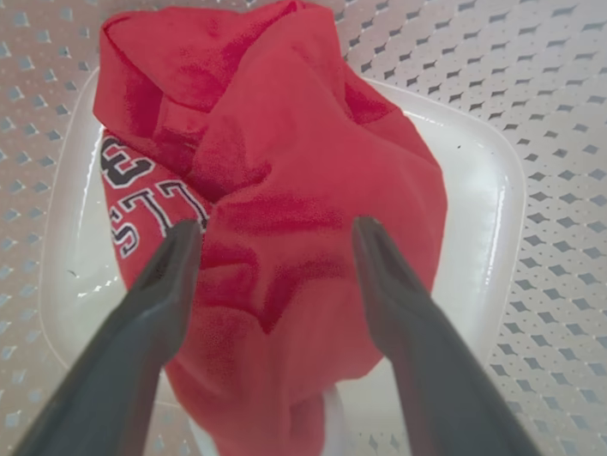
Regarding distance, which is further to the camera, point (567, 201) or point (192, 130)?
point (567, 201)

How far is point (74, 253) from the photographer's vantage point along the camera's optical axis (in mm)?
221

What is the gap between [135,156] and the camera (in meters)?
0.178

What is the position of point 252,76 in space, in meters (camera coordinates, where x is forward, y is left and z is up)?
(0.150, 0.019, 0.055)

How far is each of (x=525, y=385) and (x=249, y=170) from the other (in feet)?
0.621

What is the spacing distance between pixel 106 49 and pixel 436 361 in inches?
6.90

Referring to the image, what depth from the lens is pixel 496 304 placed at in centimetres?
25.6

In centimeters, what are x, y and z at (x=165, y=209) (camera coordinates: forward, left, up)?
(16.2, 5.4, 0.7)

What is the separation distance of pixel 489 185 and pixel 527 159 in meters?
0.028

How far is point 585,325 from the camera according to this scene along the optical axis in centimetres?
20.7

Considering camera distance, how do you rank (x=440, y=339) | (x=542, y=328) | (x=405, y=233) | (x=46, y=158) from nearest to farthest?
(x=440, y=339) < (x=405, y=233) < (x=46, y=158) < (x=542, y=328)

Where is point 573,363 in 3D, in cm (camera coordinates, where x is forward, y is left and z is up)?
(20.8, -13.0, -6.5)

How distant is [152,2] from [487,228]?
216mm

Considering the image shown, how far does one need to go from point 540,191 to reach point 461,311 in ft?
0.272

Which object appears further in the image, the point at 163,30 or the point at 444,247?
the point at 444,247

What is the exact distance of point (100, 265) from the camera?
0.744 ft

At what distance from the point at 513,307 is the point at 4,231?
261 millimetres

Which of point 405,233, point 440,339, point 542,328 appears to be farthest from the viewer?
point 542,328

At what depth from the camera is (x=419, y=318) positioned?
8.1 centimetres

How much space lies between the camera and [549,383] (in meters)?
0.217

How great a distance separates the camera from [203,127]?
177 mm

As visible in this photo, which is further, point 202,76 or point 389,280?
point 202,76

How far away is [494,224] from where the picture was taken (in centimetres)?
25.6
